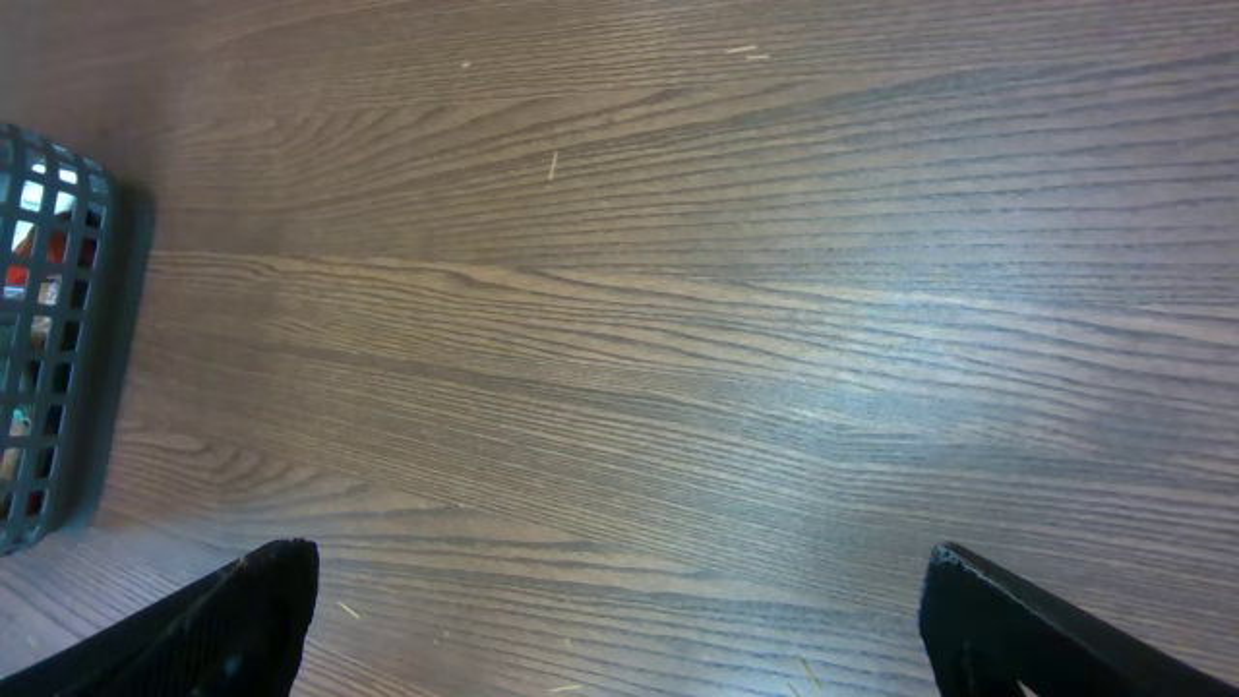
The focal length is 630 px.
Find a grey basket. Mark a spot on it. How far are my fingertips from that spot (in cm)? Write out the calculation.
Where the fingertips would meet: at (612, 576), depth: about 9.5 cm
Grey basket: at (59, 190), depth: about 52.2 cm
Forward = object depth - fingertip depth = 52.2 - 9.5 = 42.7 cm
Right of the fingertips: about -46.6 cm
Down from the fingertips: about -16.5 cm
Distance = sqrt(forward^2 + right^2 + down^2) = sqrt(42.7^2 + (-46.6)^2 + (-16.5)^2) = 65.3 cm
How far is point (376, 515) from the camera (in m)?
0.447
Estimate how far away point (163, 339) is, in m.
0.570
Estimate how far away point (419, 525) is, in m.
0.431
